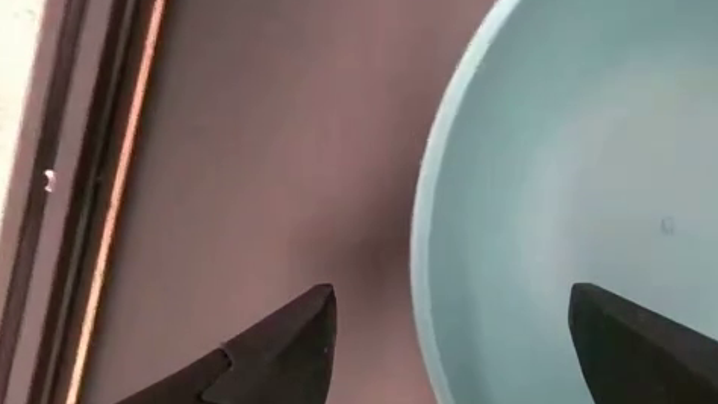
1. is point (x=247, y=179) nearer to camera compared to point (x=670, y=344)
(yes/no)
No
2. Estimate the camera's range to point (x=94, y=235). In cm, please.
About 16.2cm
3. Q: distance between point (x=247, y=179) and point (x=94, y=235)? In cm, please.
About 5.3cm
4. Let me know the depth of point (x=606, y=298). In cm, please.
About 9.1cm
